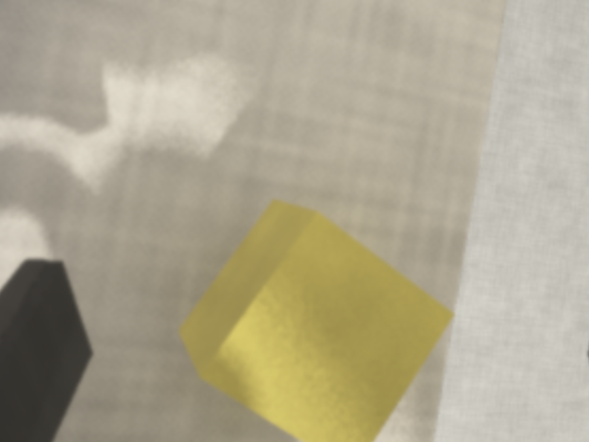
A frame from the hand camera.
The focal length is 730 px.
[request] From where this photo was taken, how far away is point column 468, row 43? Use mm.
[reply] 179 mm
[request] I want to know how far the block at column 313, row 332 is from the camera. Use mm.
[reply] 138 mm
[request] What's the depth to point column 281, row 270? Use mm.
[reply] 135 mm
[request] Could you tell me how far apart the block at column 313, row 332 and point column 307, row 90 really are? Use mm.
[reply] 60 mm
